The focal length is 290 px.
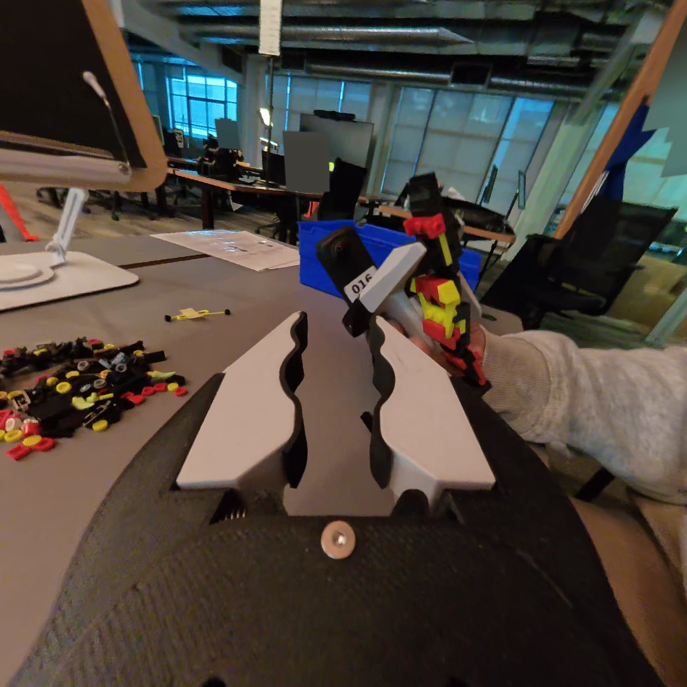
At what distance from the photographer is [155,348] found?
0.284 m

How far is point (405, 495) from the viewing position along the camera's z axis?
0.198 feet

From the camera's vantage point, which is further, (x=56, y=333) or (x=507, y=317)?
(x=507, y=317)

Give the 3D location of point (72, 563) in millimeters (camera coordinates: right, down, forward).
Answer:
(-120, 97, 127)

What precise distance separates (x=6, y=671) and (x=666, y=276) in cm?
508.9

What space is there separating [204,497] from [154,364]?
0.813ft

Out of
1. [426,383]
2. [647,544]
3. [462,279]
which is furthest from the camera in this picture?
[647,544]

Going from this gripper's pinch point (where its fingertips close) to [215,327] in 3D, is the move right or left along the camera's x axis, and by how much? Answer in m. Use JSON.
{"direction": "left", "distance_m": 0.149}

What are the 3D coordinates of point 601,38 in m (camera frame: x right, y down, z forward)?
(2.955, -3.492, 3.300)

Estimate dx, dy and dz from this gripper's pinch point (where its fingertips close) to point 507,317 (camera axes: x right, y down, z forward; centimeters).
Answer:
(32.9, -3.8, 42.5)

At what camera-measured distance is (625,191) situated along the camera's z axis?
440.6 centimetres

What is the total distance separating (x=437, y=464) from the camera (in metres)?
0.067

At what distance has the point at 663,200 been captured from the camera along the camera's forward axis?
13.740 ft

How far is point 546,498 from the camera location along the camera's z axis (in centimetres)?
6.0

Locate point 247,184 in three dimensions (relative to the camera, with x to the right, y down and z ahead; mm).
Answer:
(-771, -1274, 2314)

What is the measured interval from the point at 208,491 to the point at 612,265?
2.481 m

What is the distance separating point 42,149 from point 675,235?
5.696 meters

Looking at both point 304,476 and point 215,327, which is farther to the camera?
point 215,327

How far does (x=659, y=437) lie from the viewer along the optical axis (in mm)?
244

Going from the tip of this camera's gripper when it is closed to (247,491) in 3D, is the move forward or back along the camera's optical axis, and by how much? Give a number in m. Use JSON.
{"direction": "back", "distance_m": 0.090}

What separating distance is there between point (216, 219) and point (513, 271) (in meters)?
3.825

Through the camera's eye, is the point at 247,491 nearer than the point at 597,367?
Yes

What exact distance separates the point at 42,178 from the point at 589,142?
19.360ft

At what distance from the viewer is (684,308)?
279.2 cm

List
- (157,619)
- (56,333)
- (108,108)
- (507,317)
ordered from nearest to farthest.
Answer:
(157,619) < (56,333) < (108,108) < (507,317)

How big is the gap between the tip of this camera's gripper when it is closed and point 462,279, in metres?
0.077

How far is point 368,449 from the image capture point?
0.734 feet
